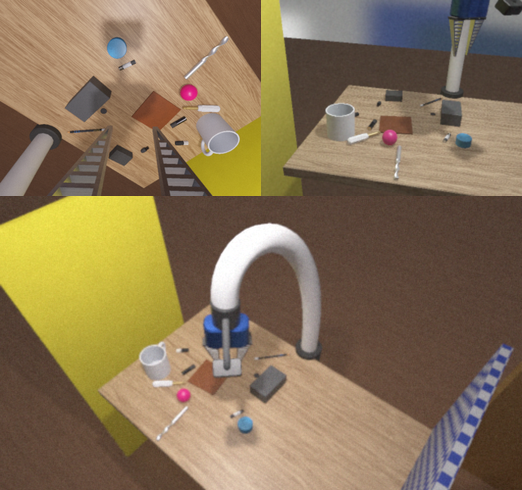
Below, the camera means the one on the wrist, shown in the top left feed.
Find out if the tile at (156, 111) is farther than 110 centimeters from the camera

No

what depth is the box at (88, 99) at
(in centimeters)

37.8 centimeters

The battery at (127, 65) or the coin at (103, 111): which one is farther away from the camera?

The coin

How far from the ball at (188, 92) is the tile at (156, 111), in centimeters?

10.9 centimeters

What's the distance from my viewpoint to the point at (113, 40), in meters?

0.333 meters

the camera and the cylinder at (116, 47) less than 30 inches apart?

Yes

